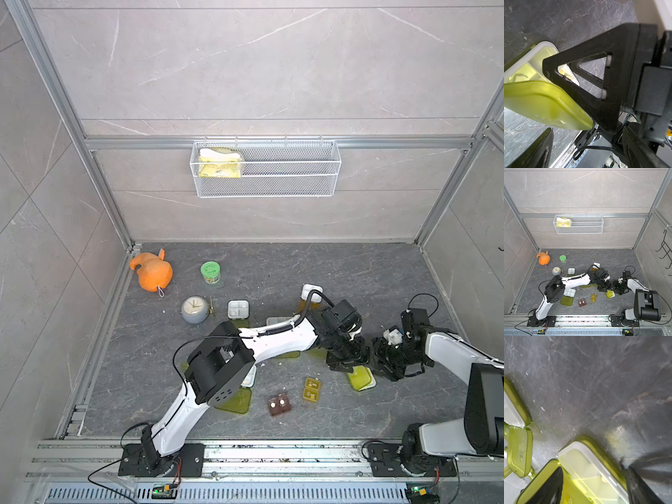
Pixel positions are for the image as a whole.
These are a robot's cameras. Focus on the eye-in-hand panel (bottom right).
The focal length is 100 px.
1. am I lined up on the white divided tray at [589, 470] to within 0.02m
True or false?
True.
